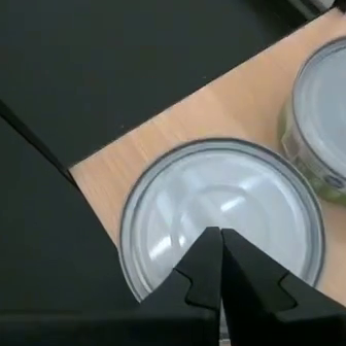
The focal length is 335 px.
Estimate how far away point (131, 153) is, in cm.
18.3
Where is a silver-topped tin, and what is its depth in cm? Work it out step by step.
Location: (220, 217)
Edge pixels: (121, 223), (319, 207)
Size in pixels = sqrt((319 - 121)**2 + (223 - 207)**2) = 199 px
Real size ~ 8.3 cm
Depth = focal length * real size / size in pixels = 335 * 8.3 / 199 = 14.0 cm
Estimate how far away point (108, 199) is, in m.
0.174
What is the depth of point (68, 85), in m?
0.250
